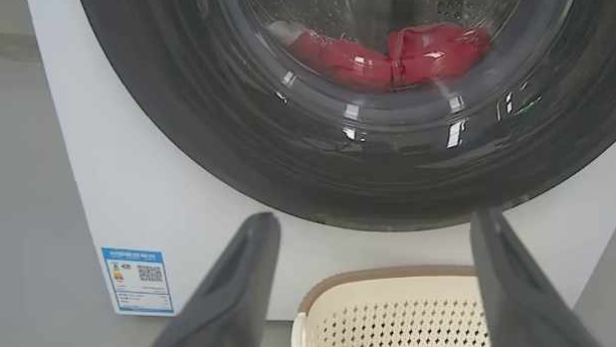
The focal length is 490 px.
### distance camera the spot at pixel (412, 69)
509 millimetres

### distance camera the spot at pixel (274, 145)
490 millimetres

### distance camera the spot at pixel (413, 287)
574 millimetres

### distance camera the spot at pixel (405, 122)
486 millimetres

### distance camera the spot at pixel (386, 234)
564 millimetres

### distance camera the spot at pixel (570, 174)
430 millimetres

